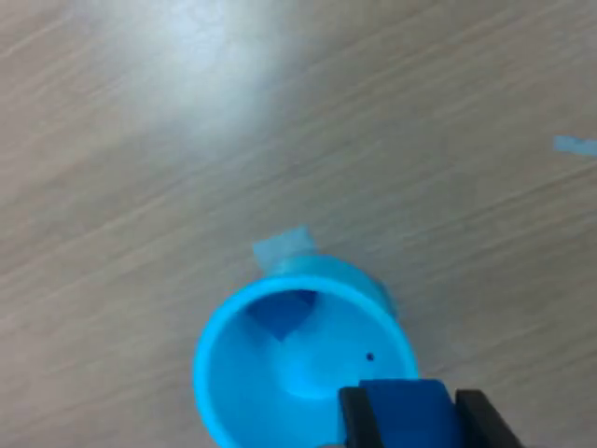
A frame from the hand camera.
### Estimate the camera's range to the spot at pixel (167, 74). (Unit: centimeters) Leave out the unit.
30.3

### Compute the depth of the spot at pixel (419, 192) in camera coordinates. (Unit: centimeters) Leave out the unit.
30.1

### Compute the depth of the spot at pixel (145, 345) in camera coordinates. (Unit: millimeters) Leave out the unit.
335

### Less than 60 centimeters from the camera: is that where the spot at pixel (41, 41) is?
yep

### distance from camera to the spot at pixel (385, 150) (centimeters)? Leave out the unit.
29.9

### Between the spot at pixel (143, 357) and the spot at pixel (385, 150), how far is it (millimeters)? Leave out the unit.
184

